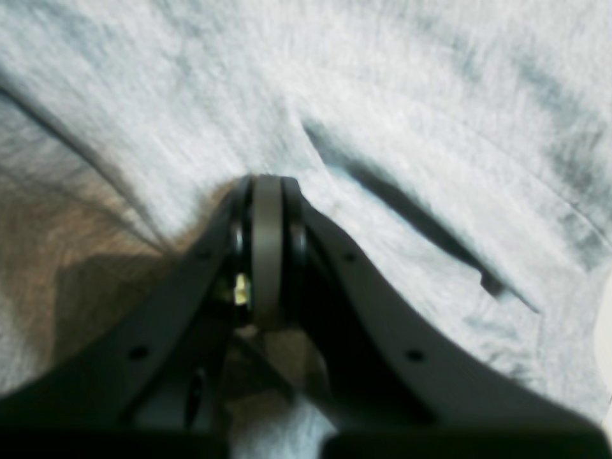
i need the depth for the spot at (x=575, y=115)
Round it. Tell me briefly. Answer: Maybe 13 centimeters.
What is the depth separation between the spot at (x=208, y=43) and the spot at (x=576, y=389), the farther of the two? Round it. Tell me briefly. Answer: 5 centimeters.
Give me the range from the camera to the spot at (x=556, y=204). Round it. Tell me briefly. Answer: The depth is 13 centimeters.
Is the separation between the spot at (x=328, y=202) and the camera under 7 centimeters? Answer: no
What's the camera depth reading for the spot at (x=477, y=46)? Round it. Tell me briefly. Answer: The camera is 12 centimeters from the spot at (x=477, y=46).
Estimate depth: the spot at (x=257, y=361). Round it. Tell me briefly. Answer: It's 10 centimeters away.
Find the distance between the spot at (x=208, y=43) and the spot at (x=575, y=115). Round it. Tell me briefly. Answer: The distance is about 13 centimeters.
